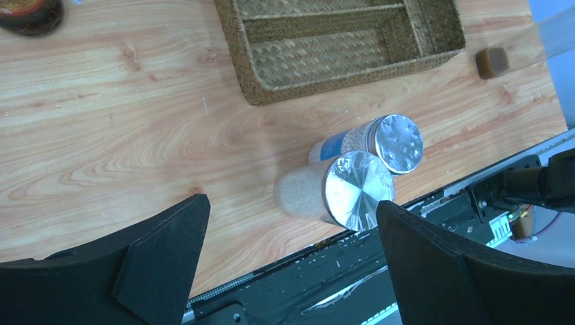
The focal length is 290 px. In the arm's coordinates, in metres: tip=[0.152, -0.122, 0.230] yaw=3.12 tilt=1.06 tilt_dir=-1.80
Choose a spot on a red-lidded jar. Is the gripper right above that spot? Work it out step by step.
Red-lidded jar: at (30, 17)
Going straight down, the gripper lands at: (229, 204)
Offset right in the picture ≈ -0.200 m
Offset up in the picture ≈ 0.170 m
Picture right, in the arm's axes = (cos(yaw), sin(yaw)) = (cos(3.12), sin(3.12)) = (-1.000, 0.022)
Picture up, in the arm's axes = (-sin(yaw), cos(yaw)) = (-0.022, -1.000)
Move = offset right × picture right + offset up × picture up = -0.200 × (-1.000, 0.022) + 0.170 × (-0.022, -1.000) = (0.196, -0.174) m
New position = tip + move = (0.152, -0.122) + (0.196, -0.174) = (0.348, -0.296) m
Length of the move = √(0.196² + (-0.174)²) = 0.262 m
Lined up (within 0.02 m)? 0.262 ≥ 0.02, so no
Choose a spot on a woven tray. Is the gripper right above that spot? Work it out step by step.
Woven tray: at (312, 47)
Going straight down, the gripper lands at: (229, 204)
Offset right in the picture ≈ 0.105 m
Offset up in the picture ≈ 0.225 m
Picture right, in the arm's axes = (cos(yaw), sin(yaw)) = (cos(3.12), sin(3.12)) = (-1.000, 0.022)
Picture up, in the arm's axes = (-sin(yaw), cos(yaw)) = (-0.022, -1.000)
Move = offset right × picture right + offset up × picture up = 0.105 × (-1.000, 0.022) + 0.225 × (-0.022, -1.000) = (-0.110, -0.223) m
New position = tip + move = (0.152, -0.122) + (-0.110, -0.223) = (0.042, -0.345) m
Length of the move = √((-0.110)² + (-0.223)²) = 0.249 m
Lined up (within 0.02 m)? 0.249 ≥ 0.02, so no
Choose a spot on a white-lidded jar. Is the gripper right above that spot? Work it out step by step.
White-lidded jar: at (388, 137)
Going straight down, the gripper lands at: (229, 204)
Offset right in the picture ≈ 0.119 m
Offset up in the picture ≈ 0.062 m
Picture right, in the arm's axes = (cos(yaw), sin(yaw)) = (cos(3.12), sin(3.12)) = (-1.000, 0.022)
Picture up, in the arm's axes = (-sin(yaw), cos(yaw)) = (-0.022, -1.000)
Move = offset right × picture right + offset up × picture up = 0.119 × (-1.000, 0.022) + 0.062 × (-0.022, -1.000) = (-0.120, -0.059) m
New position = tip + move = (0.152, -0.122) + (-0.120, -0.059) = (0.032, -0.181) m
Length of the move = √((-0.120)² + (-0.059)²) = 0.134 m
Lined up (within 0.02 m)? 0.134 ≥ 0.02, so no
